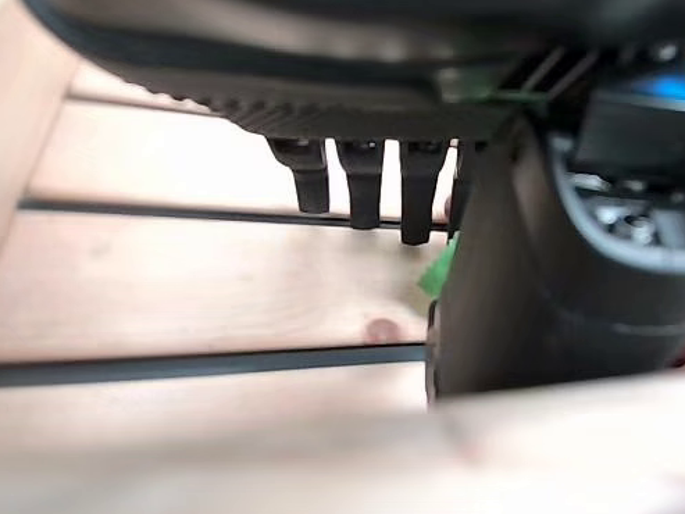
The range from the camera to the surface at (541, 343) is 0.057 m.
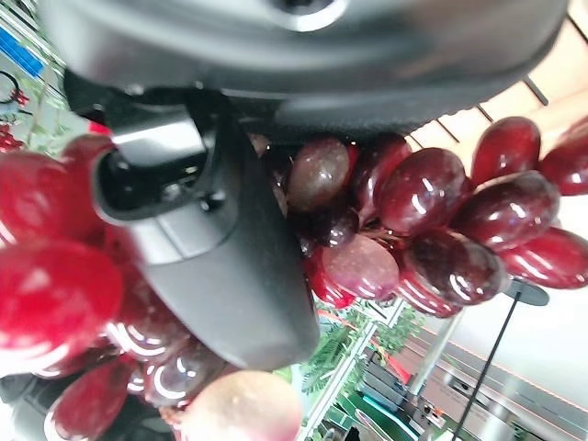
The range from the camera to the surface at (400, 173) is 0.086 m.
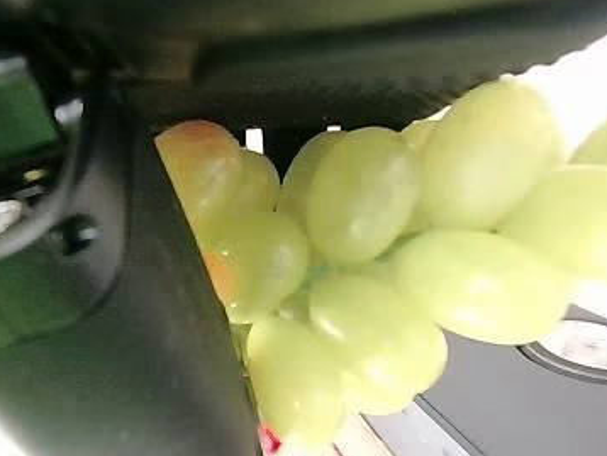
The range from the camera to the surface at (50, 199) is 0.048 m.
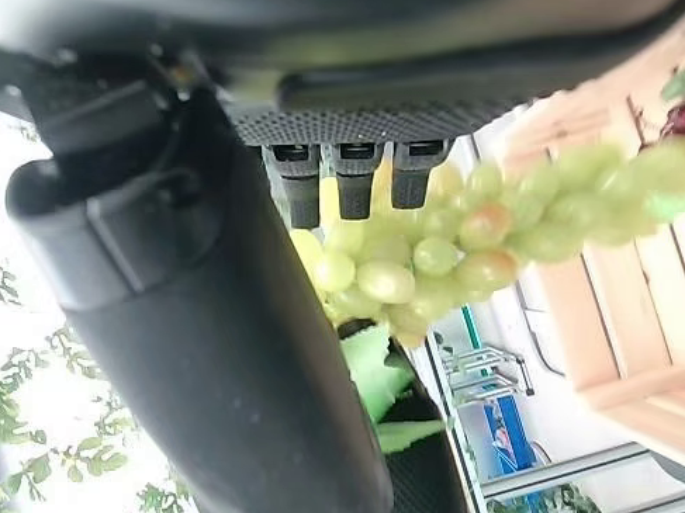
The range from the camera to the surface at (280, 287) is 0.061 m.
